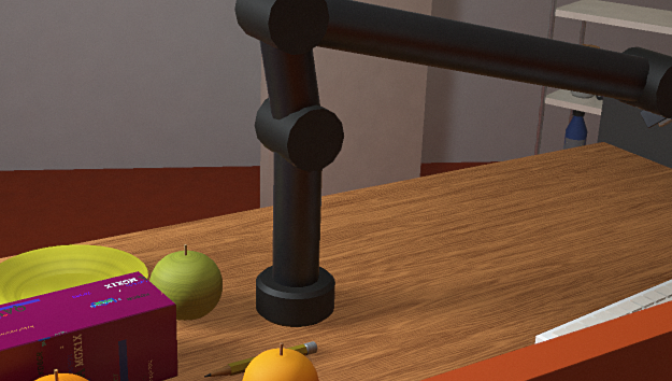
| closer one (the spot at x=624, y=230, the spot at x=43, y=328) | The spot at x=43, y=328 |
| the spot at x=437, y=270 or the box near x=20, y=346 in front | The box near x=20, y=346 |
| camera-to-spot at x=317, y=8 distance | 83.4 cm |
| the spot at x=53, y=326 depth estimate | 78.1 cm |
| 3D dist the box near x=20, y=346 to the spot at x=451, y=344 | 37.5 cm |
| the spot at x=451, y=344 depth (from camera) | 91.4 cm |
